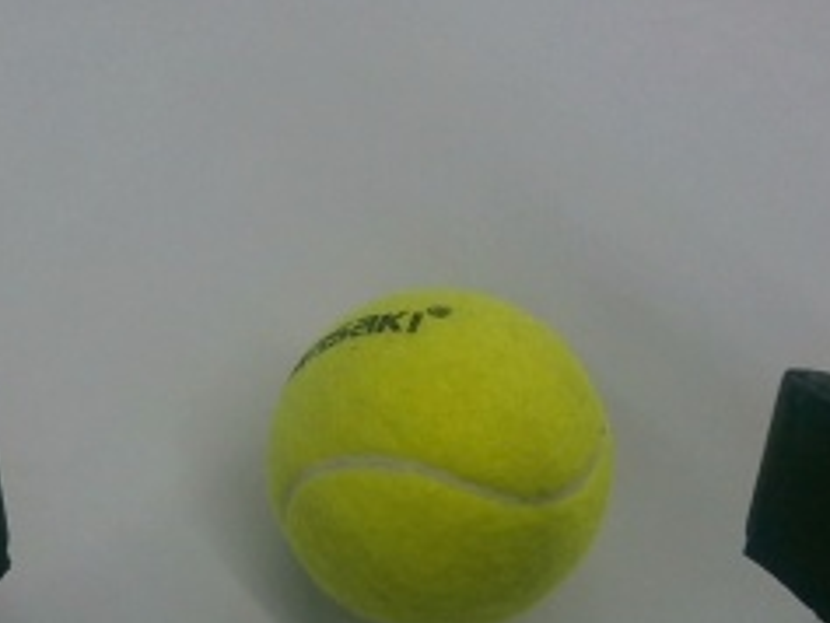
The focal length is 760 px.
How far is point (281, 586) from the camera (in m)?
0.175
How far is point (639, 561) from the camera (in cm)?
18.1
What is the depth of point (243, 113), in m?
0.226
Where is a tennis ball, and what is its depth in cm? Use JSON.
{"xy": [443, 449], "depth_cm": 12.2}
